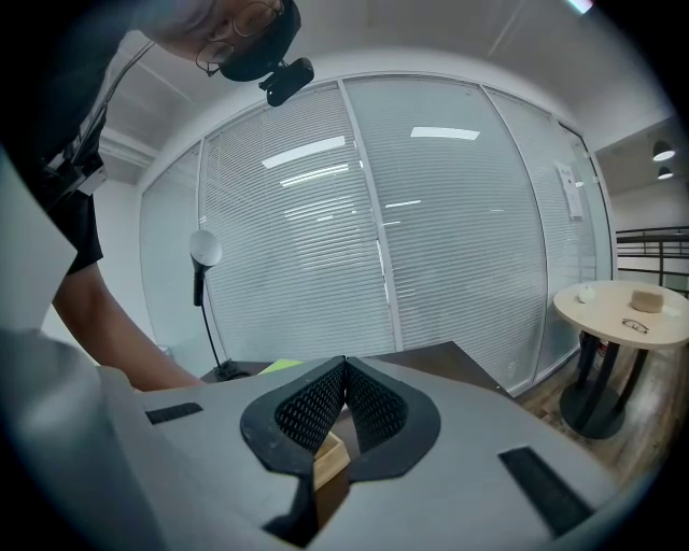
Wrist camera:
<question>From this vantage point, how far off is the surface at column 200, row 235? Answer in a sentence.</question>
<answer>Seen from the camera, the surface at column 200, row 235 lies at a depth of 48.9 cm.</answer>
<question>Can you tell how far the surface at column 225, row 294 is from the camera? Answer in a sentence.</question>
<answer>Measured from the camera, the surface at column 225, row 294 is 82.1 cm away.</answer>
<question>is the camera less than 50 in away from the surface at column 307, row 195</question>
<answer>yes</answer>
